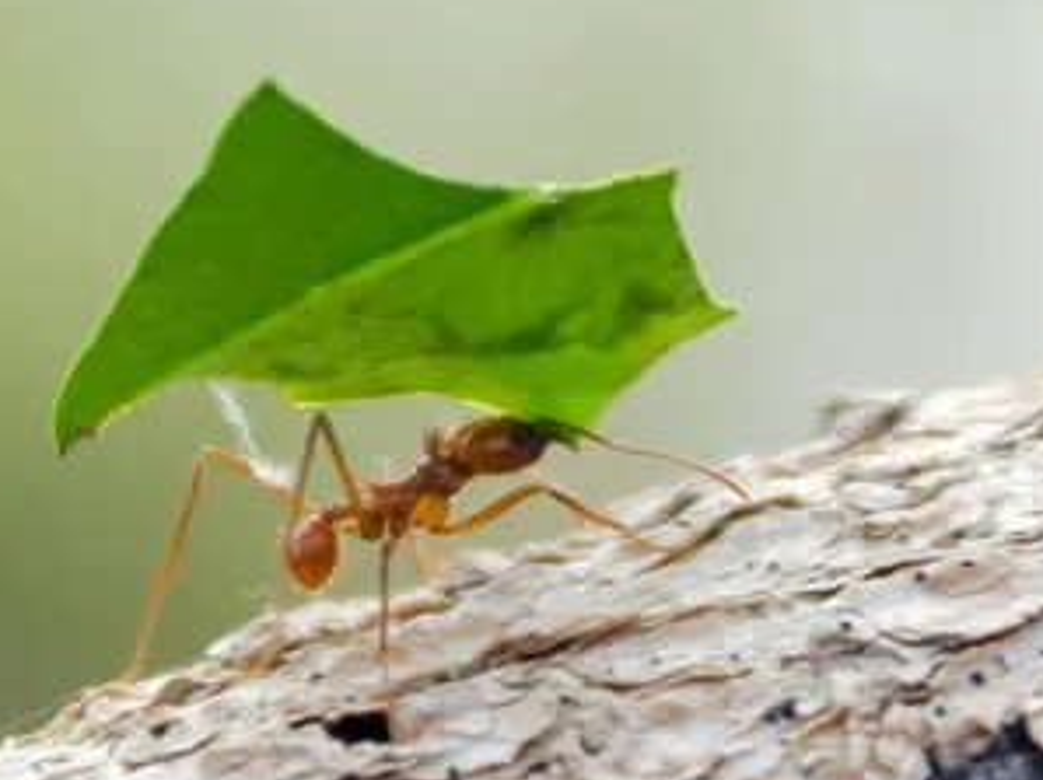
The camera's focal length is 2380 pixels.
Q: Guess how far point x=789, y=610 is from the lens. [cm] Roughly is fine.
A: The camera is 5 cm from point x=789, y=610.
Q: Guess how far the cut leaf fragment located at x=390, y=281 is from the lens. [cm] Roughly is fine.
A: The camera is 5 cm from the cut leaf fragment located at x=390, y=281.
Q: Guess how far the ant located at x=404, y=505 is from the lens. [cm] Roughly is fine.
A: The camera is 7 cm from the ant located at x=404, y=505.
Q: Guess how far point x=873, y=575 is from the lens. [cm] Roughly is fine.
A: The camera is 5 cm from point x=873, y=575.
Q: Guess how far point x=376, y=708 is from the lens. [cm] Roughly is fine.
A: The camera is 5 cm from point x=376, y=708.
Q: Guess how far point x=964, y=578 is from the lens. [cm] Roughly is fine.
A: The camera is 5 cm from point x=964, y=578.
